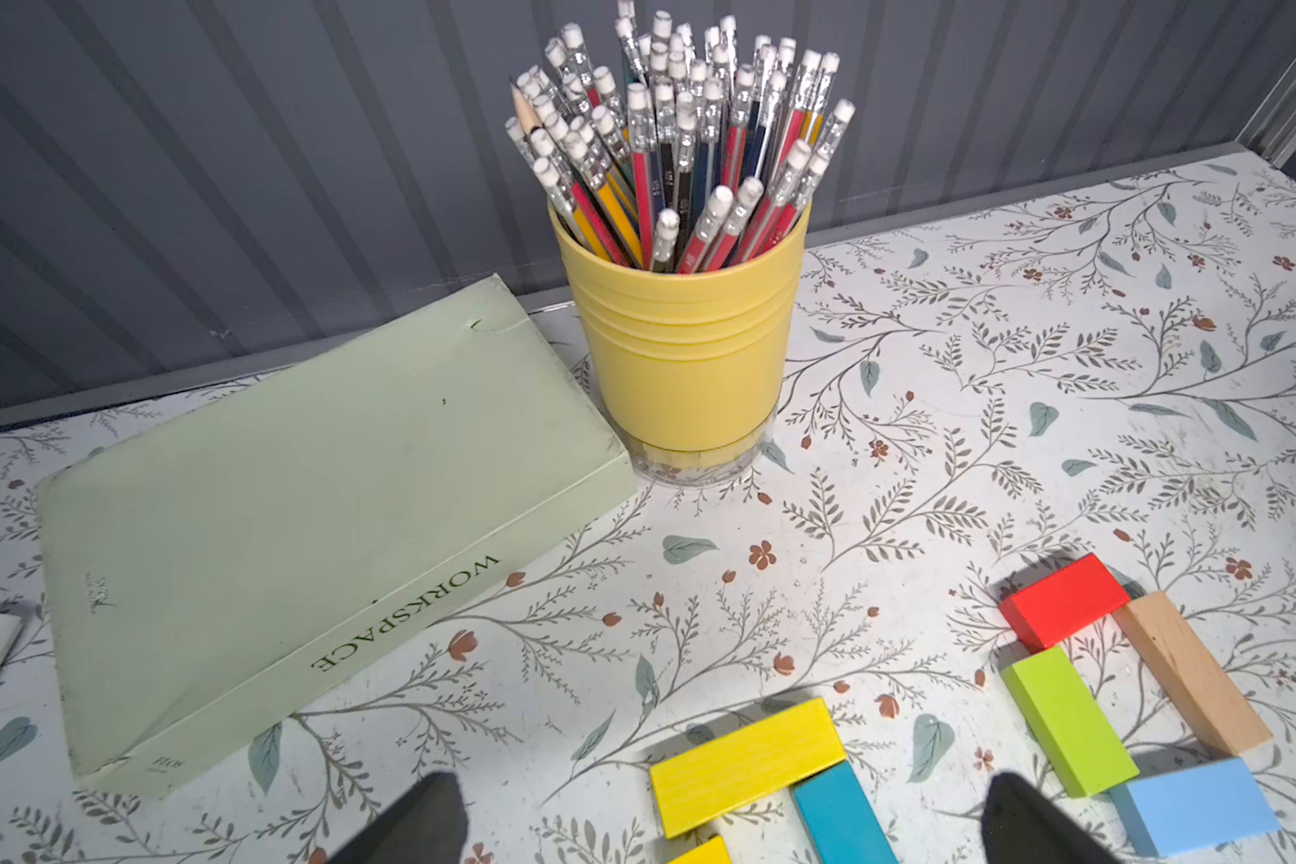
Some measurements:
Looking at the pale green book at column 266, row 538 and the light blue block at column 1185, row 809, what sits nearer the lens is the light blue block.
A gripper closing on the lime green block at column 1076, row 735 needs an opening of about 3.3 centimetres.
Taking depth into account, the top yellow block at column 782, row 748 and the red block at column 1082, row 592 are 18.2 centimetres apart.
The actual length of the top yellow block at column 782, row 748 is close to 8.8 centimetres.
Measured along its longest side, the red block at column 1082, row 592 is about 6.3 centimetres.
The top yellow block at column 782, row 748 is at a depth of 26.0 centimetres.
